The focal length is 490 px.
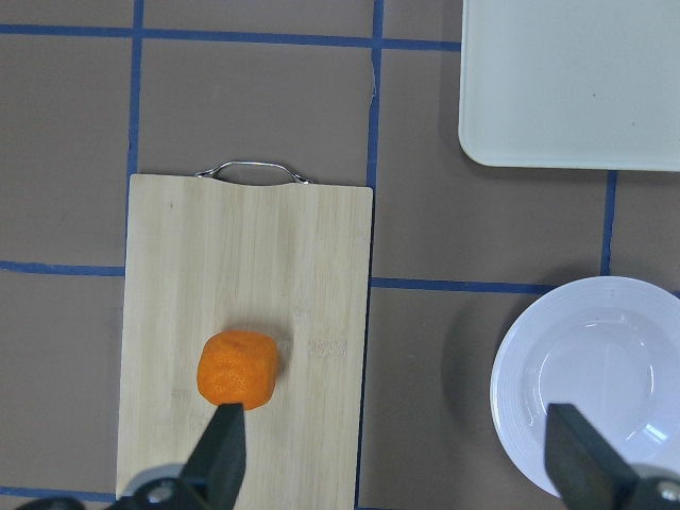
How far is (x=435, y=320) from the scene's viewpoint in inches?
19.69

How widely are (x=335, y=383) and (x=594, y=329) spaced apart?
0.854 feet

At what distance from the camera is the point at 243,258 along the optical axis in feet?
1.610

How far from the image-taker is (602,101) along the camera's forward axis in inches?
19.24

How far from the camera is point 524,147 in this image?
491 mm

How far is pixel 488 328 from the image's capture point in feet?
1.643

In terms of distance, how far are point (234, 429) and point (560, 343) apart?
1.401 feet

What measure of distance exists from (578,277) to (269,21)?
0.404m

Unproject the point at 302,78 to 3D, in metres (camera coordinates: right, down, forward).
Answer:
(-0.041, -0.180, 0.494)

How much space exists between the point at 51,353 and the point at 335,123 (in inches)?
14.73

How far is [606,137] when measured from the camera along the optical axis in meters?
0.490

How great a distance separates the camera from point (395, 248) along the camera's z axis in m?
0.498

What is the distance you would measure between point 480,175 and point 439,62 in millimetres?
121

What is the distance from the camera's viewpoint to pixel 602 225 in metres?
0.496

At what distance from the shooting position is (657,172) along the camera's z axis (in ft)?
1.616

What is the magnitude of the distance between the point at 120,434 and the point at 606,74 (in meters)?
0.605

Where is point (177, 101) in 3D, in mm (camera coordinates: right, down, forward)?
(-166, -157, 496)

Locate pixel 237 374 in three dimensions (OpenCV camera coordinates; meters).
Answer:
(-0.091, 0.102, 0.427)
